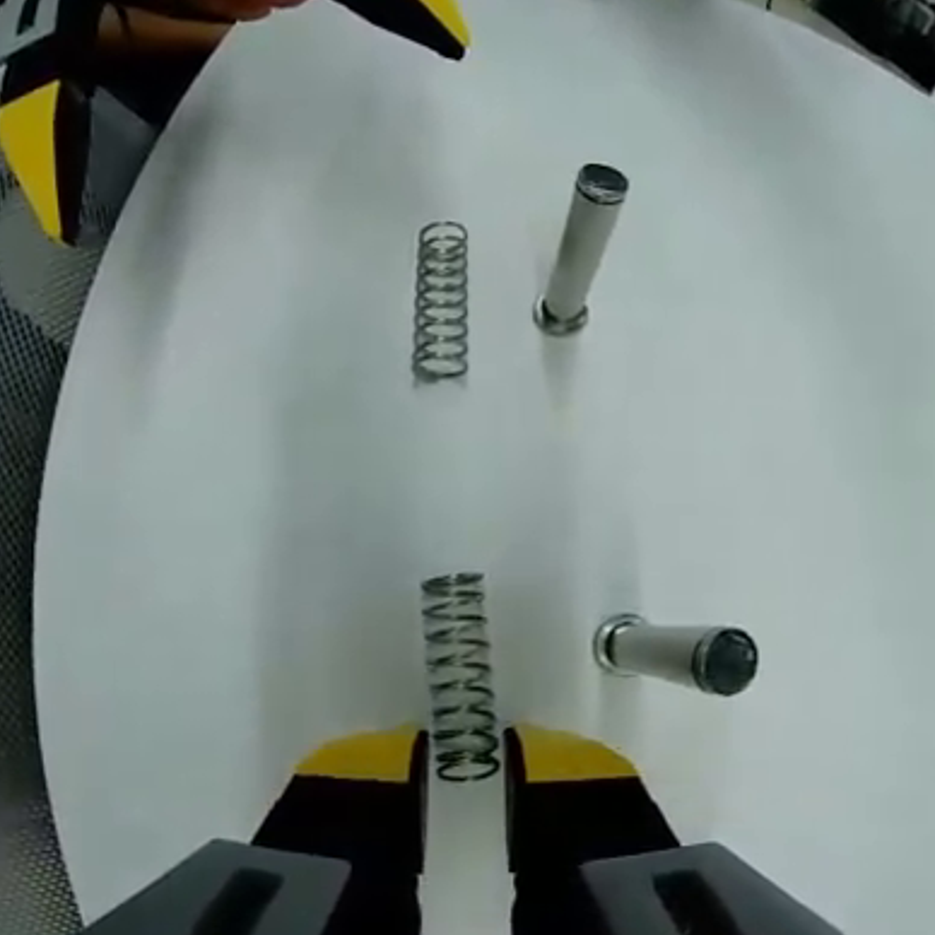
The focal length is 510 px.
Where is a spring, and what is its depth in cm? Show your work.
Location: (463, 724)
Edge pixels: (429, 680), (489, 675)
Size in pixels = √((489 - 429)² + (680 - 675)²) = 60 px
True size ≈ 1.5 cm
Depth = focal length × true size / size in pixels = 510 × 1.5 / 60 = 12.8 cm
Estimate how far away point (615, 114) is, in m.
0.174
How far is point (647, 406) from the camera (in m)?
0.141
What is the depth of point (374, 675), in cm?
12.5
